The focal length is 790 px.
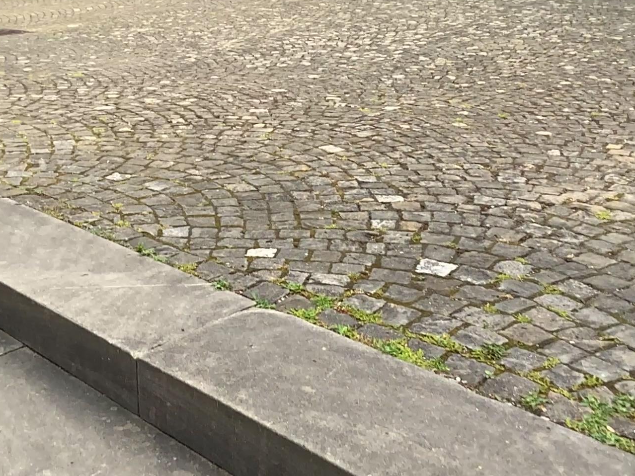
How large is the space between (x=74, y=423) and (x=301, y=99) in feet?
9.69

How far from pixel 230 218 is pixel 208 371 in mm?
1024

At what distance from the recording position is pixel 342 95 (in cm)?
445

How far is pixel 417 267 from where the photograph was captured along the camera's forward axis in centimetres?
220

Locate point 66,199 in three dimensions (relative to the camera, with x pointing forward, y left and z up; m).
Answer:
(2.68, 0.86, 0.13)

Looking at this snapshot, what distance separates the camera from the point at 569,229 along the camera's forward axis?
252 centimetres

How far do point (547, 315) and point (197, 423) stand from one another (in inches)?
34.1

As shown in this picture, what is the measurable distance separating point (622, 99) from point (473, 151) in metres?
1.69

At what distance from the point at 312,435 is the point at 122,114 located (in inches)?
118

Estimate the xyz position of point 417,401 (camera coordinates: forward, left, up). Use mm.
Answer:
(1505, -186, -304)

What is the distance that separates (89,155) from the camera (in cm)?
328

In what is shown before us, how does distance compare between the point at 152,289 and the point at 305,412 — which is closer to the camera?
the point at 305,412

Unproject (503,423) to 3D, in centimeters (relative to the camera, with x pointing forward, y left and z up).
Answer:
(143, -33, -33)

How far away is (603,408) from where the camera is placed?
1.50 m

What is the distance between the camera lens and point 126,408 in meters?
1.72

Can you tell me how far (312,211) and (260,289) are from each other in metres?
0.68

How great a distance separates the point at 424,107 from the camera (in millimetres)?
4272

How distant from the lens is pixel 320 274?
2.13 m

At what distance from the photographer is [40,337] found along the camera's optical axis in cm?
193
